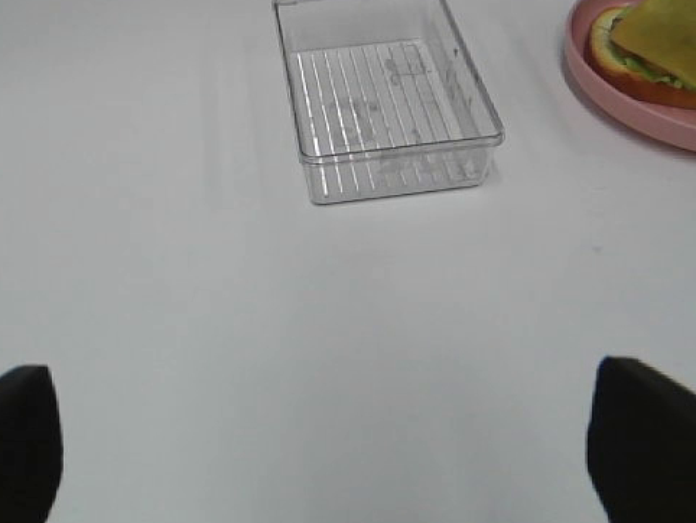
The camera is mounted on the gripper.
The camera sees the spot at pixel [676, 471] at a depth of 9.9 centimetres.
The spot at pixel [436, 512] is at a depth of 35.8 centimetres.
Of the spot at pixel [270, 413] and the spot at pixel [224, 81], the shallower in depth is the spot at pixel [270, 413].
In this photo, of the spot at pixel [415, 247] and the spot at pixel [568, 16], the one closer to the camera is the spot at pixel [415, 247].
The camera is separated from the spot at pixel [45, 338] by 41.5 centimetres.
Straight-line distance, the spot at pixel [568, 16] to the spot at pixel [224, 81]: 27.8 centimetres.
